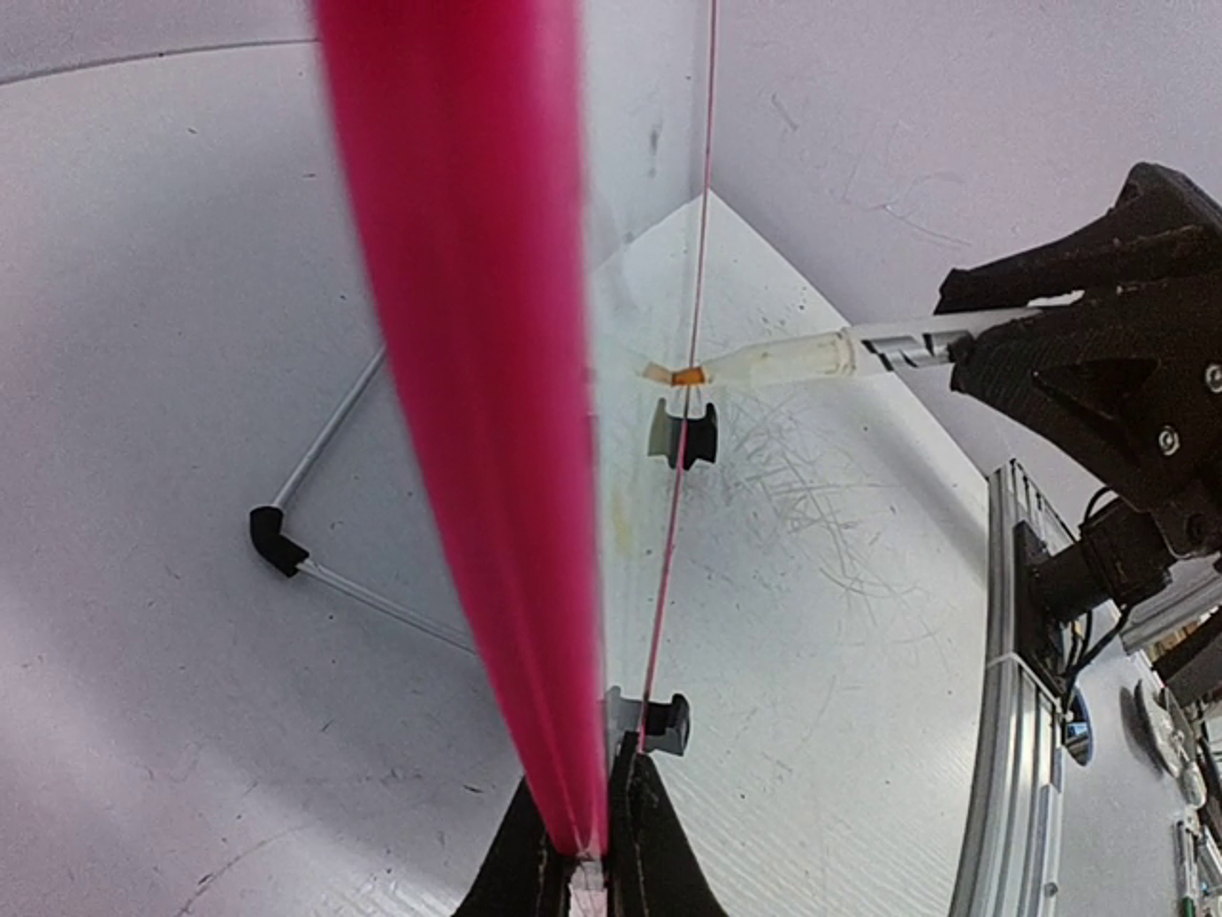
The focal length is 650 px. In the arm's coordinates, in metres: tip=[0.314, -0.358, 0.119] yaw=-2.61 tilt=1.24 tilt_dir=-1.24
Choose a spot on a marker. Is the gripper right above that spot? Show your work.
Marker: pixel (902, 344)
Where the gripper would land: (398, 840)
Offset right in the picture ≈ 0.034 m
Offset up in the picture ≈ 0.068 m
Picture right, in the arm's axes = (cos(yaw), sin(yaw)) = (cos(-2.61), sin(-2.61)) = (-0.862, -0.507)
Picture up, in the arm's axes = (-sin(yaw), cos(yaw)) = (0.507, -0.862)
Move = offset right × picture right + offset up × picture up = 0.034 × (-0.862, -0.507) + 0.068 × (0.507, -0.862) = (0.005, -0.076) m
Goal = tip + move = (0.314, -0.358) + (0.005, -0.076) = (0.319, -0.434) m
Distance to move = √(0.005² + (-0.076)²) = 0.076 m
Lined up (within 0.02 m)? 0.076 ≥ 0.02, so no
